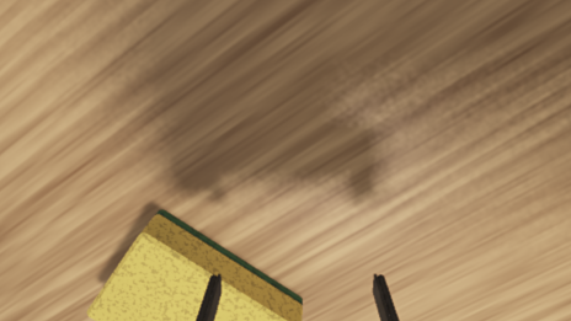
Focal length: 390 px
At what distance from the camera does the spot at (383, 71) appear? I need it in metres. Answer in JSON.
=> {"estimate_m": 0.207}
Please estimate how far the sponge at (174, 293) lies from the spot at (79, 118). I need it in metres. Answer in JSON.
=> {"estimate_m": 0.114}
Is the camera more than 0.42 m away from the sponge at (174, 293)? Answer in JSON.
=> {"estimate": false}
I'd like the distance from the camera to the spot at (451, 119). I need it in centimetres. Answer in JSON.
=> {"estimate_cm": 21.4}
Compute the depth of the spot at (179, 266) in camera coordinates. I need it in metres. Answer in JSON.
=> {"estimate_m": 0.222}
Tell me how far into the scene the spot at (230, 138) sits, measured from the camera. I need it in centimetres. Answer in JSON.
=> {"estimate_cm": 22.6}
